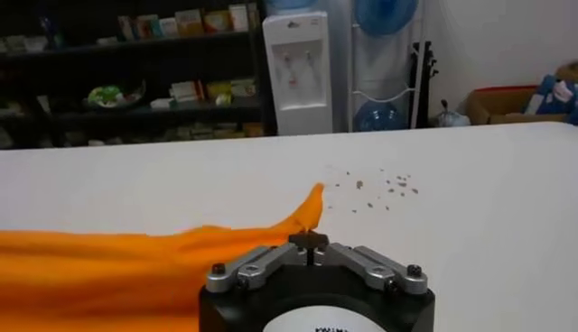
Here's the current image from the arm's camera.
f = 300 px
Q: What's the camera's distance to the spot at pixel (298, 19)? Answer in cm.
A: about 132.0 cm
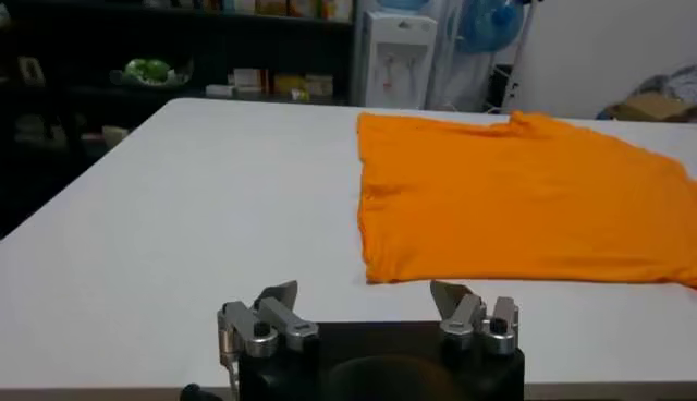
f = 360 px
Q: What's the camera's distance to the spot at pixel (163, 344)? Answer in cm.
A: about 26.7 cm
